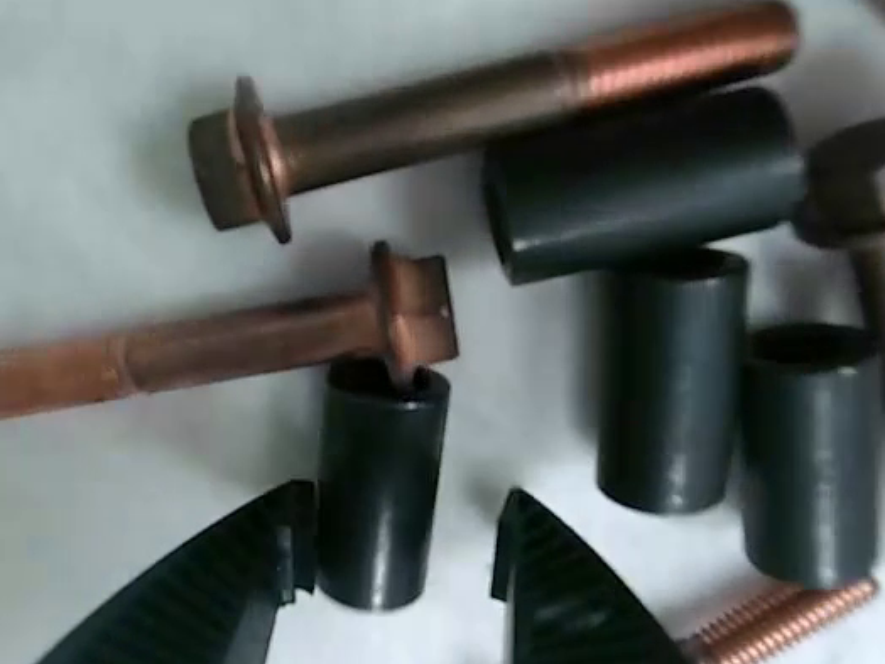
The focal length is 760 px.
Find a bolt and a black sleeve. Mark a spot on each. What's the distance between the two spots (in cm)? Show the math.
Bolt: at (201, 353), depth ≈ 13.6 cm
Black sleeve: at (382, 485), depth ≈ 13.2 cm
Difference in the image plane ≈ 4.0 cm
Depth difference = 13.6 − 13.2 = 0.4 cm
Distance = √(difference in the image plane² + depth difference²) = √(4.0² + 0.4²) = 4.0 cm
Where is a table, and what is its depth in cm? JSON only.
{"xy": [9, 164], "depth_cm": 13.8}
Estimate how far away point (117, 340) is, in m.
0.141
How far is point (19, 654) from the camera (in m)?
0.171
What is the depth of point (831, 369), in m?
0.121
